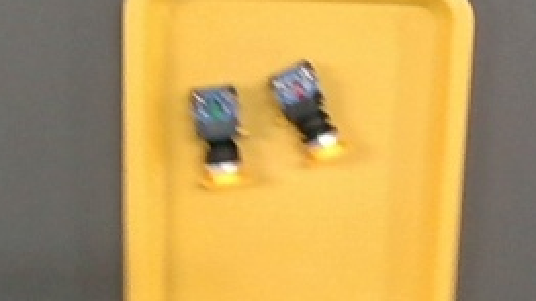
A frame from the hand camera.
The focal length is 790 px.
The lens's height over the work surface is 0.641 meters.
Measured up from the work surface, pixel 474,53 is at 0.000 meters.
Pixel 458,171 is 0.026 meters above the work surface.
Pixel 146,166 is 0.020 meters above the work surface.
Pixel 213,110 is 0.032 meters above the work surface.
